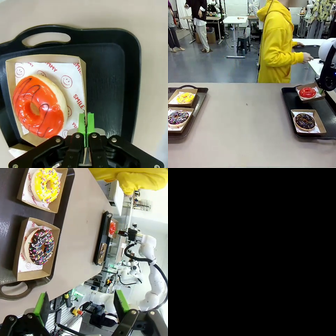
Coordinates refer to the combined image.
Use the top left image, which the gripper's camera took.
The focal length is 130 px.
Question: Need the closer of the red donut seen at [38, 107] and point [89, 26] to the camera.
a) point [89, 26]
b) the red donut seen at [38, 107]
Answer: b

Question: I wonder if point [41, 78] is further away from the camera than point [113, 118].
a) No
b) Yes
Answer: a

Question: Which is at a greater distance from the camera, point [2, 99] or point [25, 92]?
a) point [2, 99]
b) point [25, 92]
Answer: a

